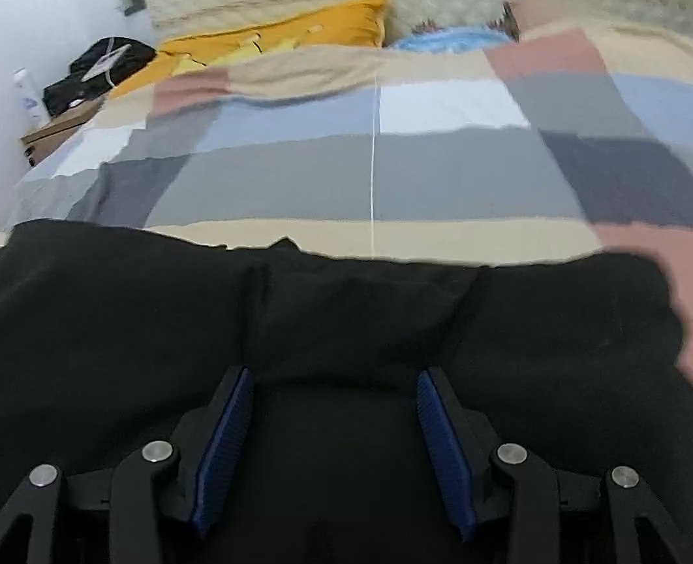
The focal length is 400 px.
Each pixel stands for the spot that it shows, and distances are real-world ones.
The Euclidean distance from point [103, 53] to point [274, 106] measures 103.8 cm.
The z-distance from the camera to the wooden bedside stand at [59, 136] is 90.6 cm.
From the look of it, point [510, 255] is 28.7 cm from the camera.
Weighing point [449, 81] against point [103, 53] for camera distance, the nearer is point [449, 81].
